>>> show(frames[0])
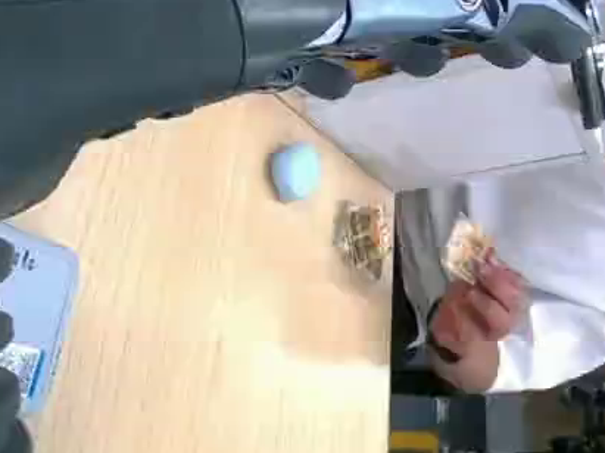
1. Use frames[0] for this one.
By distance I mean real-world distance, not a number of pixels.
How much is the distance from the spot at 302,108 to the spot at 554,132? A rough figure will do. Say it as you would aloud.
Twenty-six centimetres
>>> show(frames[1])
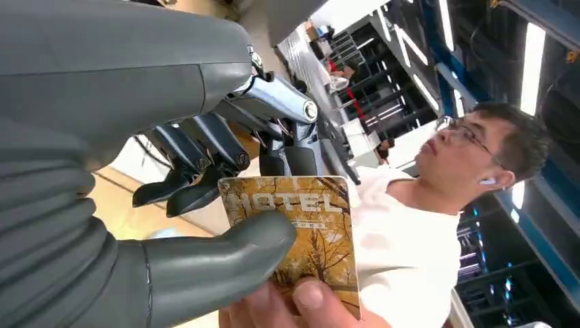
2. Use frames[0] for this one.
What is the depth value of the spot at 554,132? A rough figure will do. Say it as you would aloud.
Sixty-three centimetres
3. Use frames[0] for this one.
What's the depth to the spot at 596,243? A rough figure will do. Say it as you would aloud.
Seventy-four centimetres
